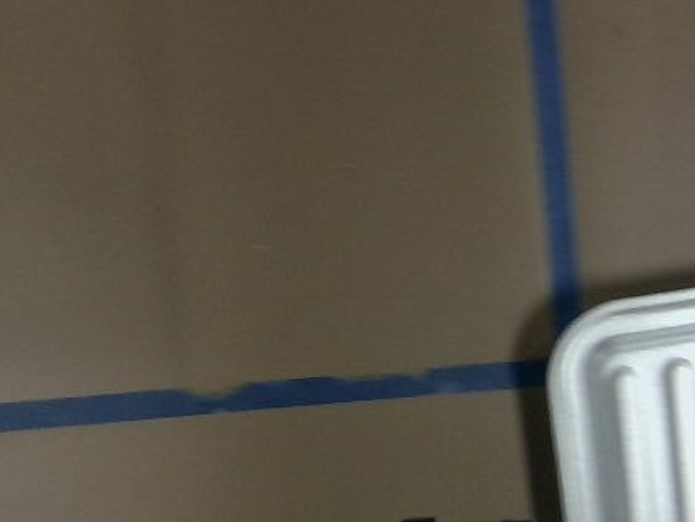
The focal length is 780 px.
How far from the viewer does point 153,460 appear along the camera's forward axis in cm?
28.7

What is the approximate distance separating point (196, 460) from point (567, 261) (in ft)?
0.502

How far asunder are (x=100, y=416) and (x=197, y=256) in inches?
2.70

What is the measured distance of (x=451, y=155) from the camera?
272mm

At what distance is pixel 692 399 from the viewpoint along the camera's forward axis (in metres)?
0.279

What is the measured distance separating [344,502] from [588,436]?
0.310 ft

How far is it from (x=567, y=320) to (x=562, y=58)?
0.092 meters

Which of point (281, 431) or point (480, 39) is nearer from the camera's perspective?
point (480, 39)

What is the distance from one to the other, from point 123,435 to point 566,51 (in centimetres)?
20.6

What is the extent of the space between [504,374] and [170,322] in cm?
12.1

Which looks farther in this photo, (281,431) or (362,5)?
(281,431)

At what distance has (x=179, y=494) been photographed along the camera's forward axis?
289 mm

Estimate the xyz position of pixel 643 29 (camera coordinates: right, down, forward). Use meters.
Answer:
(0.100, -0.078, 0.260)

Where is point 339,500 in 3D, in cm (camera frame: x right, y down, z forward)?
(-0.3, 9.0, 29.2)

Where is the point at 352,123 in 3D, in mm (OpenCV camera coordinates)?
(2, -47, 272)

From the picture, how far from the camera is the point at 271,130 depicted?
27.3cm

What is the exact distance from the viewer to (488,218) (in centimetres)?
27.2

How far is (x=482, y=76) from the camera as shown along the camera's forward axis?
26.9 cm

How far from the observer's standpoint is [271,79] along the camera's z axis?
0.271 meters

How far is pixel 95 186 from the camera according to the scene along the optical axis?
0.275 m
